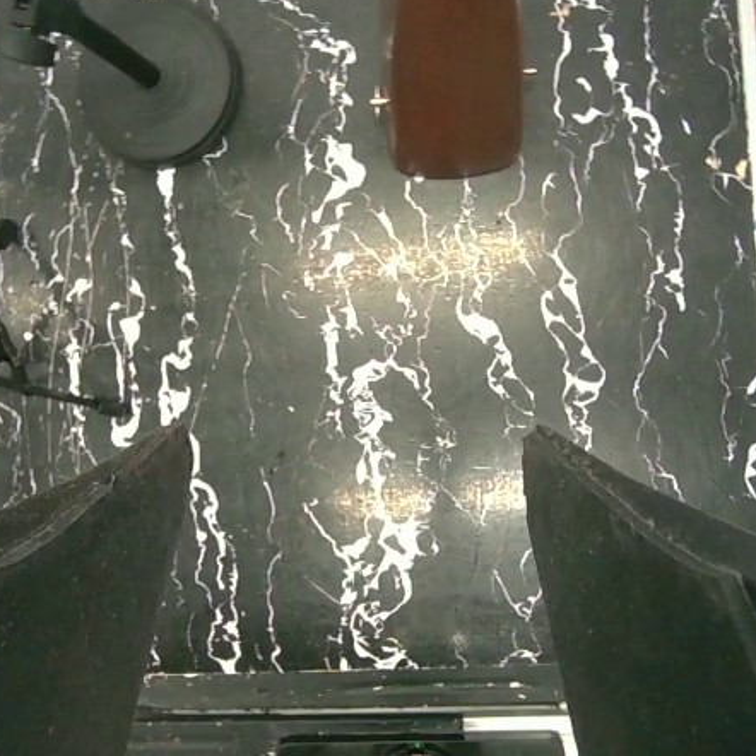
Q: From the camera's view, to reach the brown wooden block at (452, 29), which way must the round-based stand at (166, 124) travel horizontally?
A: right
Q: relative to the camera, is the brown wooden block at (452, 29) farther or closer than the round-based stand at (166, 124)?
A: closer
